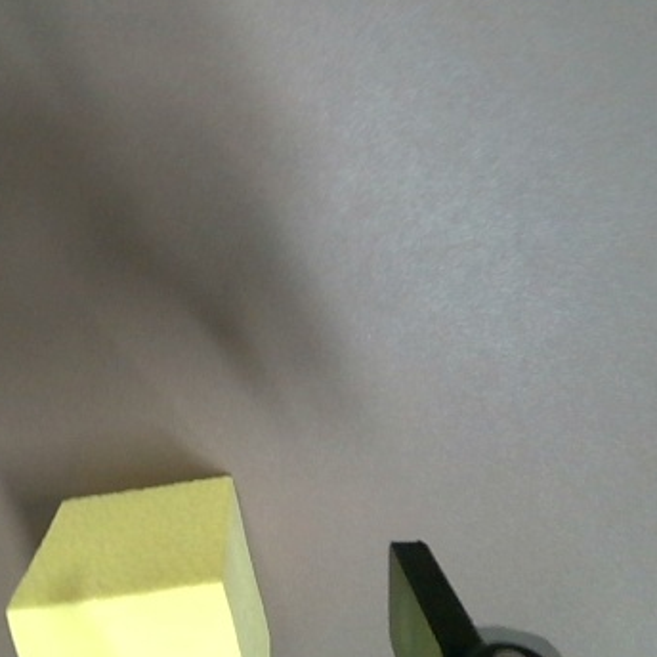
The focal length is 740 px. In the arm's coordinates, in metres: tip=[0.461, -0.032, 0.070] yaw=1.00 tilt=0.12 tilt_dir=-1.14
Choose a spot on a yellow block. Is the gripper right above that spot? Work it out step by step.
Yellow block: at (144, 606)
Spot straight below the gripper: (201, 416)
Offset right in the picture ≈ -0.010 m
Offset up in the picture ≈ -0.027 m
Picture right, in the arm's axes = (cos(yaw), sin(yaw)) = (cos(1.00), sin(1.00)) = (0.540, 0.841)
Picture up, in the arm's axes = (-sin(yaw), cos(yaw)) = (-0.841, 0.540)
Move = offset right × picture right + offset up × picture up = -0.010 × (0.540, 0.841) + (-0.027) × (-0.841, 0.540) = (0.017, -0.023) m
Target = tip + move = (0.461, -0.032) + (0.017, -0.023) = (0.478, -0.055) m
Length of the move = √(0.017² + (-0.023)²) = 0.029 m
Lined up (within 0.02 m)? 0.029 ≥ 0.02, so no
